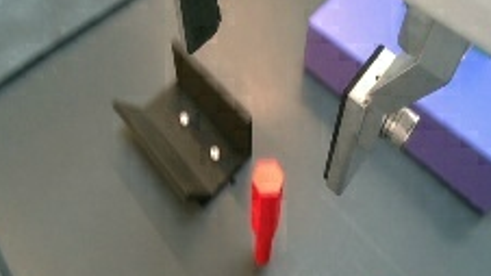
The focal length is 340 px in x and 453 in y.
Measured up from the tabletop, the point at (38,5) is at 3.2cm.
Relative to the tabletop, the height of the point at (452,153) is 3.5cm.
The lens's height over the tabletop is 30.0cm.
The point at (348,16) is 5.4cm above the tabletop.
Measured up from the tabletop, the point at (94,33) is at 0.0cm.
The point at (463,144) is 4.9cm above the tabletop.
